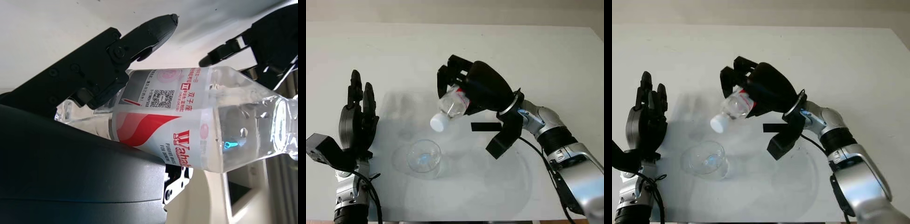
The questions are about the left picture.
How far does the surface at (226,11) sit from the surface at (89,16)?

Around 16.4 centimetres.

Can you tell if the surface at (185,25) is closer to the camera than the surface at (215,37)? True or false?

True.

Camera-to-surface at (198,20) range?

Around 23.9 centimetres.

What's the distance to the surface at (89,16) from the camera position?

Around 19.7 centimetres.

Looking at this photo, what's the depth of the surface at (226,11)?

Around 22.6 centimetres.

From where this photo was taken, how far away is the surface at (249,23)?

Around 27.0 centimetres.

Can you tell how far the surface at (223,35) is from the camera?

Around 30.0 centimetres.

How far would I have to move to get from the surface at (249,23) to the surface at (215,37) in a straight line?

Around 5.3 centimetres.

